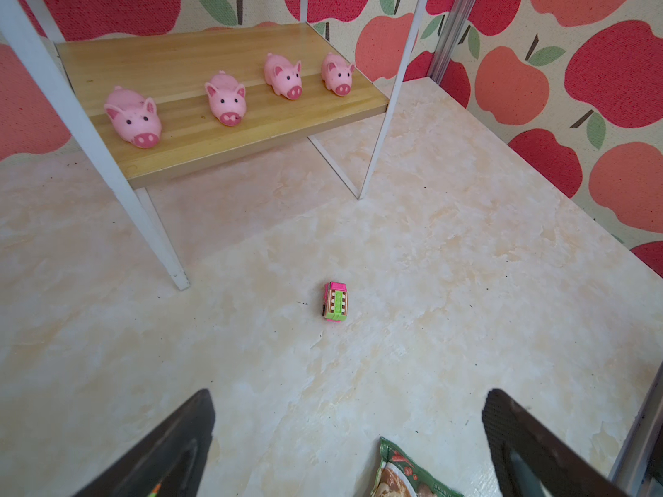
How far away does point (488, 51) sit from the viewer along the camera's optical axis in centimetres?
63.6

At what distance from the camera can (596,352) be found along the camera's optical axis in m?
0.380

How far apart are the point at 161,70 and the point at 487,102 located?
2.349ft

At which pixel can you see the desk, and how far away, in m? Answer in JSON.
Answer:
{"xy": [432, 258], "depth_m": 0.425}

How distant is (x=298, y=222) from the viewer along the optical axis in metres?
0.424

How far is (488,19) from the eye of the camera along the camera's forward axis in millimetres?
611

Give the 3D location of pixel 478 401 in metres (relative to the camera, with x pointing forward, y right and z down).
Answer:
(0.327, 0.178, 0.172)

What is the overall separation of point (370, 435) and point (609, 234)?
66.6 centimetres

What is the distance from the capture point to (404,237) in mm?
438

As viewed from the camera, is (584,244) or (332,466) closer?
(332,466)

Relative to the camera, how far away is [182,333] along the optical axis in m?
0.325

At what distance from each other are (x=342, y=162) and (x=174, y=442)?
0.475 meters

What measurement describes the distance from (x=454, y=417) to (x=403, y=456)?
0.259 feet

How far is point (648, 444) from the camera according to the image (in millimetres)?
325

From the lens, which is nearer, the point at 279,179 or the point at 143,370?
the point at 143,370

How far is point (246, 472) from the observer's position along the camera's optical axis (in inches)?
10.65

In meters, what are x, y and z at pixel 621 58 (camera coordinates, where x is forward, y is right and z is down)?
(0.457, 0.522, -0.320)

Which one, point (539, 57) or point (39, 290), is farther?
point (539, 57)
